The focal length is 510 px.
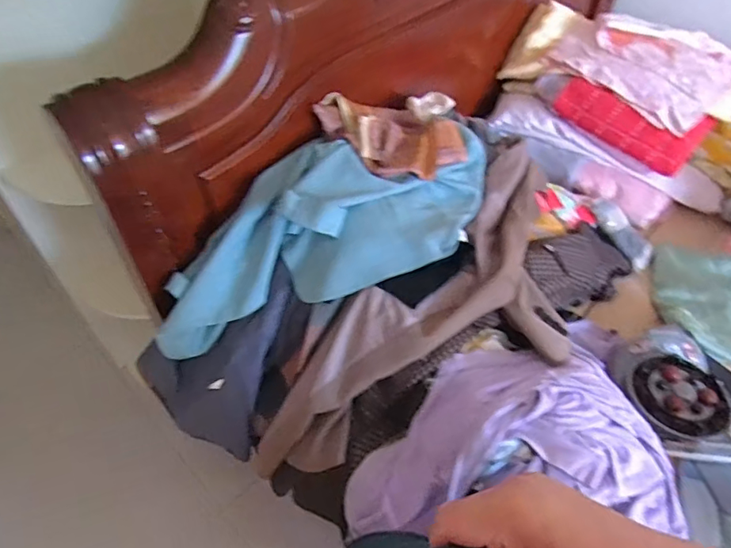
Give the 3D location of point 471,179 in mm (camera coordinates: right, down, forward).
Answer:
(212, -192, 1054)

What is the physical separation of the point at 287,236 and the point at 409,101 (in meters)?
0.43

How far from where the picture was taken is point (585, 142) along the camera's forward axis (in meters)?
1.29

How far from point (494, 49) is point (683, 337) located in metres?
0.86

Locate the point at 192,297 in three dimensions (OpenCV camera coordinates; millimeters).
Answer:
(-343, 46, 975)

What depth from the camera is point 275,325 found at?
0.98 metres

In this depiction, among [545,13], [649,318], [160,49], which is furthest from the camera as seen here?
[545,13]

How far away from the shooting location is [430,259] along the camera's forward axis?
90.8 cm

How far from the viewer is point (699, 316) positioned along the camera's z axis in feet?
3.63

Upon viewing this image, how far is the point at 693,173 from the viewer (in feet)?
4.17

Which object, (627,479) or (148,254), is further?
(148,254)

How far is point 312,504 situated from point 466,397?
0.38 metres

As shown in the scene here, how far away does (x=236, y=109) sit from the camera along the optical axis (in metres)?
0.93

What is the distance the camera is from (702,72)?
1237 mm

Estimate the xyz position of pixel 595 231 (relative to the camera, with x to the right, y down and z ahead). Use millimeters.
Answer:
(508, -94, 1182)

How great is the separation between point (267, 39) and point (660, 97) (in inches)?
35.51

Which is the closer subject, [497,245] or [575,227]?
[497,245]

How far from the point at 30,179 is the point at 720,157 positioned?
1582mm

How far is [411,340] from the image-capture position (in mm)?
896

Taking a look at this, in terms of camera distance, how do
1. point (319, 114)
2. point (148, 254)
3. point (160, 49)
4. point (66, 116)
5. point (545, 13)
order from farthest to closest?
point (545, 13) > point (319, 114) > point (148, 254) > point (160, 49) > point (66, 116)

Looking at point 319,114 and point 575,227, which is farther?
point 575,227

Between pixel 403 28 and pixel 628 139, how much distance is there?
0.63 metres

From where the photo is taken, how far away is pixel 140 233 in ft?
2.95
